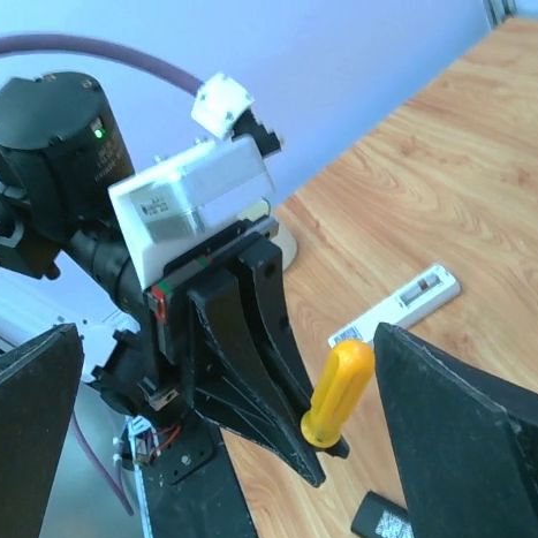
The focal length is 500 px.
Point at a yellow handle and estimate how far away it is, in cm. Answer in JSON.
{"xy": [349, 368], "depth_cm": 19.2}
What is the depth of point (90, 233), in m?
0.273
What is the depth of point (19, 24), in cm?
64.1
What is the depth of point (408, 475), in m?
0.110
